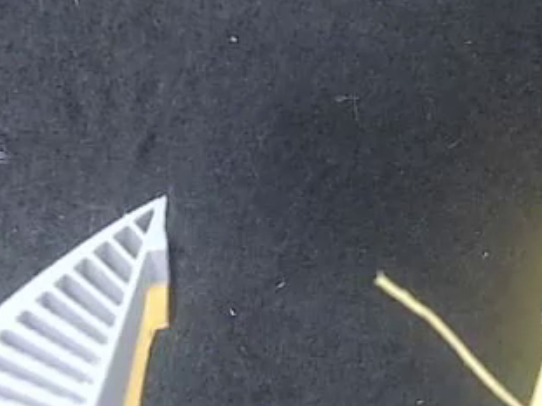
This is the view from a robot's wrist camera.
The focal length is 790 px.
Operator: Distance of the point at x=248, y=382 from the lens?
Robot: 7.4 in
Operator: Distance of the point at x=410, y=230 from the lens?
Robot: 7.4 in
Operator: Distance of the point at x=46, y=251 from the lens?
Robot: 6.9 in
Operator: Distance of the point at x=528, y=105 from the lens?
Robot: 7.4 in
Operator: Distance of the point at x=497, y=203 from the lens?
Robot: 7.5 in
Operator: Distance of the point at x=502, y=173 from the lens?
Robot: 7.4 in
